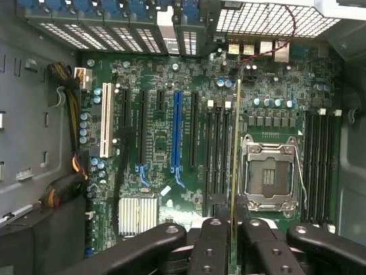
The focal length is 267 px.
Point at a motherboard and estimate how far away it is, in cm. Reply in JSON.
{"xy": [159, 158], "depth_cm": 32.5}
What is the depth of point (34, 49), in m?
0.235
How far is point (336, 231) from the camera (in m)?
0.338
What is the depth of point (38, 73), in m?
0.243
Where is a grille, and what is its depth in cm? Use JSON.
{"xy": [270, 19], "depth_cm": 24.9}
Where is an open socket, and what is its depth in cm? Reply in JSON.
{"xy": [268, 175], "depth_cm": 33.2}
